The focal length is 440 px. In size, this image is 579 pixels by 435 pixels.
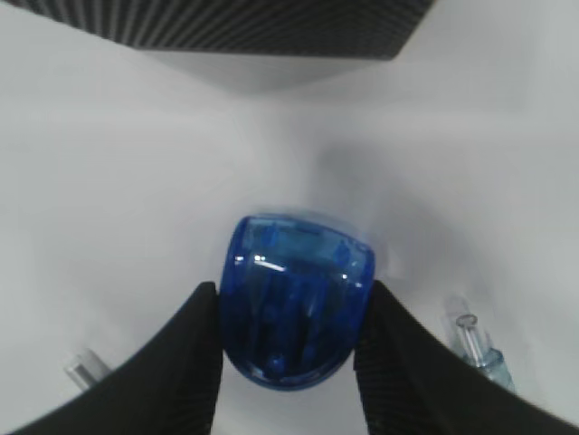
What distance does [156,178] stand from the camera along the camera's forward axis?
0.407 ft

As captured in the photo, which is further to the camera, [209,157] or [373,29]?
[209,157]

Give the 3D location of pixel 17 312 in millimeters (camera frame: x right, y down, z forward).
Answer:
(-84, 34, 137)

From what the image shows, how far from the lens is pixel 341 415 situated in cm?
12.9

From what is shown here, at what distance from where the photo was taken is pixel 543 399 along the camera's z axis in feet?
0.398

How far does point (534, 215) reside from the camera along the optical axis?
11.4 cm

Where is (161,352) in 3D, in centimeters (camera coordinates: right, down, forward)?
(-2.4, 2.8, 8.1)

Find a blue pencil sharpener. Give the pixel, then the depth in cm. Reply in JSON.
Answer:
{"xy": [293, 297], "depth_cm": 10.5}

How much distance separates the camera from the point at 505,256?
0.382 feet

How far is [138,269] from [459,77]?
0.331 feet

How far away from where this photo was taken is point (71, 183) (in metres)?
0.127

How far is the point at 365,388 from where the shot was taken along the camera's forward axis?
10.4 centimetres

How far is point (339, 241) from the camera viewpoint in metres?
0.108

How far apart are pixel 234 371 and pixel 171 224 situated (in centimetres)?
4.7

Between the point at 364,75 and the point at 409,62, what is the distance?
0.011 meters

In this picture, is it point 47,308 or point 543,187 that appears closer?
point 543,187

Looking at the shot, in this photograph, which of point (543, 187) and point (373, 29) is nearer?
point (373, 29)

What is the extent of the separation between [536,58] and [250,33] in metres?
0.069
